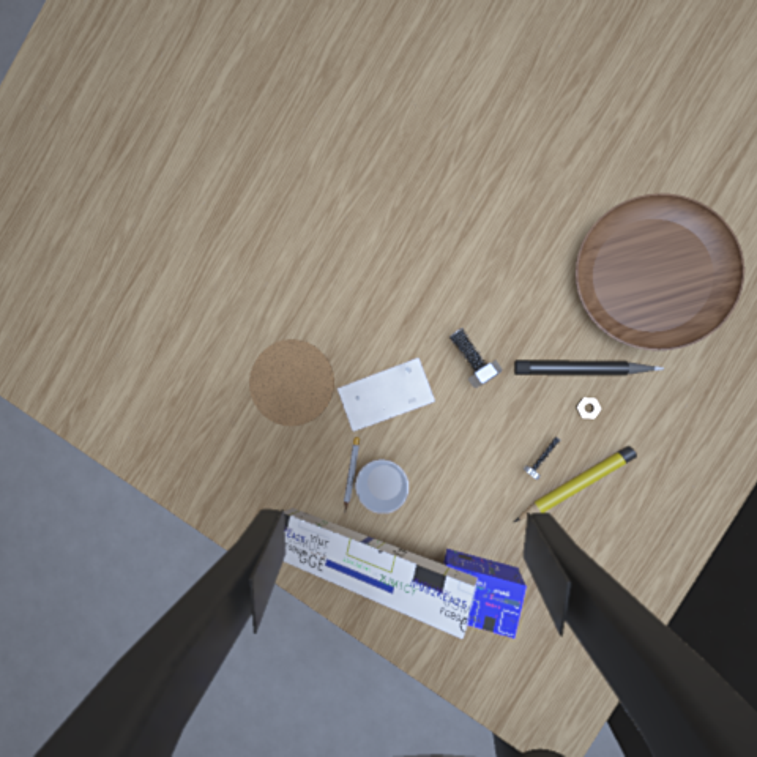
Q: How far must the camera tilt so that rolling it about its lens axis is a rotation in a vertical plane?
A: 81°
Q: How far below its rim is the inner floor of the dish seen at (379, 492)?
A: 0.8 in
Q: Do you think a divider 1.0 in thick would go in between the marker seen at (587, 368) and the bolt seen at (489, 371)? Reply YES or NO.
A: NO
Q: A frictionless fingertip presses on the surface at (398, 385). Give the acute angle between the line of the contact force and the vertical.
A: 0°
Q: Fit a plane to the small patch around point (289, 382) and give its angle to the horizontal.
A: 0°
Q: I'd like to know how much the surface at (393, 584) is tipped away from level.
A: 14°
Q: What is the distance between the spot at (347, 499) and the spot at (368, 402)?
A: 4.3 in
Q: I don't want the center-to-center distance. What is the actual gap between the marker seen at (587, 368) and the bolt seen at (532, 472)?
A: 2.5 in
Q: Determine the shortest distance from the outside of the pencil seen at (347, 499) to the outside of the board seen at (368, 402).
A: 0.3 in
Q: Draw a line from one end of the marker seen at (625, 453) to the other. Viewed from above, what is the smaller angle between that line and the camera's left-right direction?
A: 32°
